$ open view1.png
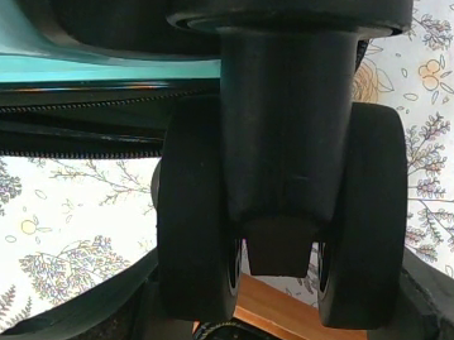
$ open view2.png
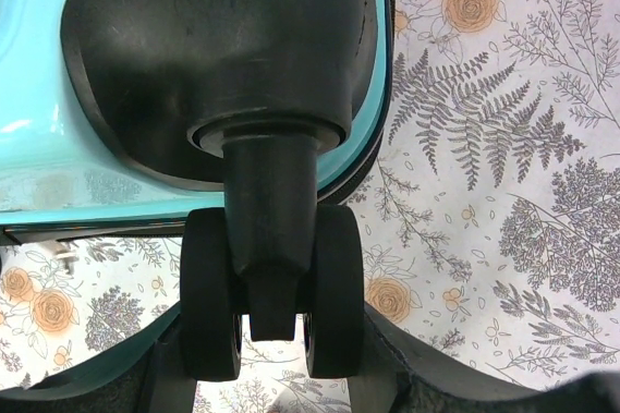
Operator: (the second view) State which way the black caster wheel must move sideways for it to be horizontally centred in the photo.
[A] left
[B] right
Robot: B
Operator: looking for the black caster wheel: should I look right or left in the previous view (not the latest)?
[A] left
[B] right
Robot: B
